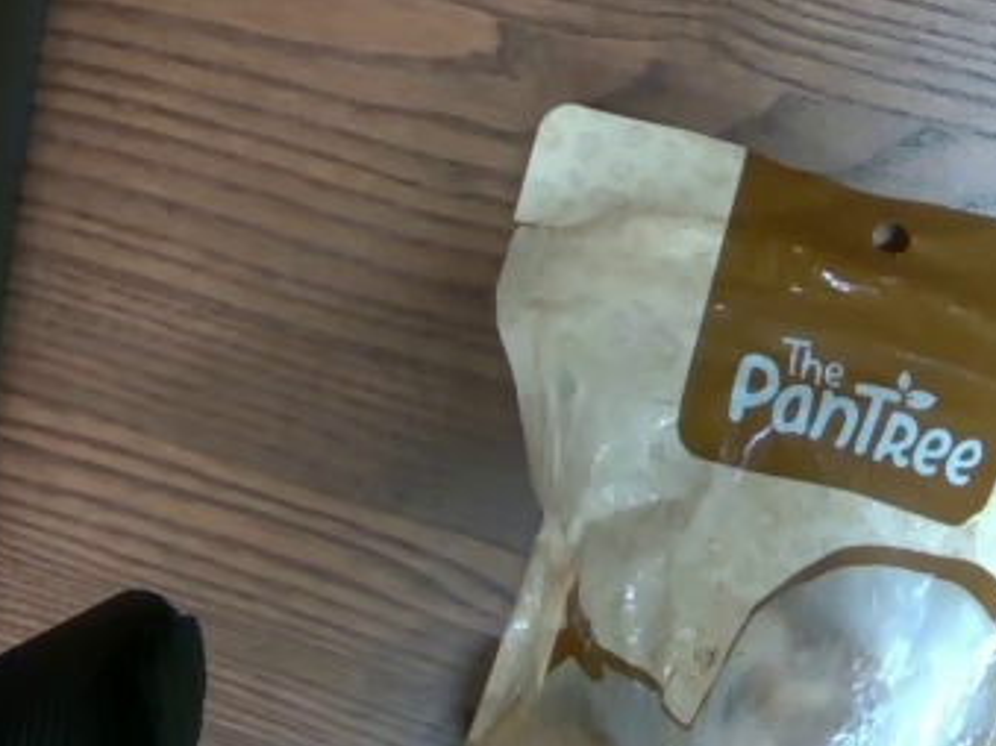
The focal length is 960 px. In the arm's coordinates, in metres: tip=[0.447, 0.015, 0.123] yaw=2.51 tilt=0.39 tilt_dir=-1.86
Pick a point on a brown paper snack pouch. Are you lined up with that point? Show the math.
Brown paper snack pouch: pixel (868, 395)
Going straight down, the gripper lands at: (699, 449)
Gap right in the image: about 0.032 m
Gap up in the image: about 0.011 m
Image right, in the arm's axes = (cos(yaw), sin(yaw)) = (cos(2.51), sin(2.51)) = (-0.807, 0.590)
Image up, in the arm's axes = (-sin(yaw), cos(yaw)) = (-0.590, -0.807)
Move = gap right * image right + gap up * image up = 0.032 * (-0.807, 0.590) + 0.011 * (-0.590, -0.807) = (-0.032, 0.010) m
Goal = tip + move = (0.447, 0.015) + (-0.032, 0.010) = (0.415, 0.025) m
Length of the move = sqrt((-0.032)^2 + 0.010^2) = 0.034 m
Lined up (within 0.02 m)? 0.034 >= 0.02, so no
